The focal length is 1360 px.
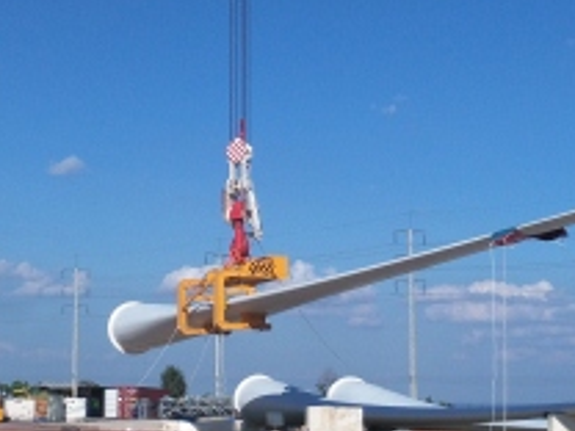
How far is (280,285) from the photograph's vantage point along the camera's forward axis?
30.1 metres

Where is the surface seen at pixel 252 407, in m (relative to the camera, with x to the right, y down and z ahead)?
(-0.86, 4.73, 33.42)

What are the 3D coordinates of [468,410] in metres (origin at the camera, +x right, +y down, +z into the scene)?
(3.95, 4.27, 29.93)

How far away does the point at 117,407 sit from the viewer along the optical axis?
59.3 meters

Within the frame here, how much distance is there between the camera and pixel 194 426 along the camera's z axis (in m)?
37.5

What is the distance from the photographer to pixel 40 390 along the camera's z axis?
7217 cm

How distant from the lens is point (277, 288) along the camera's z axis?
2982cm

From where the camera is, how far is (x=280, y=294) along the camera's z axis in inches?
1174

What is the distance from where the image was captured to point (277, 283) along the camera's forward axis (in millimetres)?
30354

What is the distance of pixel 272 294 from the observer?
2986cm

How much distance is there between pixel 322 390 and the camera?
38354 millimetres

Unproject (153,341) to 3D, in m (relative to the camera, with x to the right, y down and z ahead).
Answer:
(-3.44, 3.22, 34.66)
